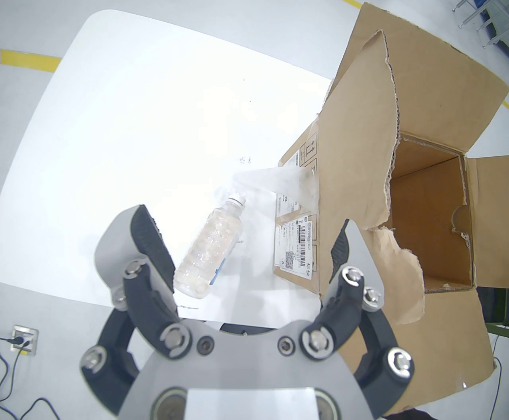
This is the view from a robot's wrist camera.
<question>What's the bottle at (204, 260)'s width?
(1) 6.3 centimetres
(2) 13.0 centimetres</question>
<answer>(1) 6.3 centimetres</answer>
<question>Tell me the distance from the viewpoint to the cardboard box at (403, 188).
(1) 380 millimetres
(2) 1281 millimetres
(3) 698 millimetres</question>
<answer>(1) 380 millimetres</answer>
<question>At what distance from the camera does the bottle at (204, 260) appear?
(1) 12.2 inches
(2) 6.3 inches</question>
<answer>(1) 12.2 inches</answer>
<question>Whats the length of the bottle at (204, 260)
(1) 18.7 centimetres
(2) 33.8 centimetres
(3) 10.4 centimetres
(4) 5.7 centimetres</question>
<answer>(1) 18.7 centimetres</answer>
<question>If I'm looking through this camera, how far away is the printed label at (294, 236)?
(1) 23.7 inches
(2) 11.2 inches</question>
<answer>(2) 11.2 inches</answer>
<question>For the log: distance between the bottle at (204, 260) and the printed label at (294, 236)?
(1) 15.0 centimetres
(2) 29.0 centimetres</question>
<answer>(1) 15.0 centimetres</answer>
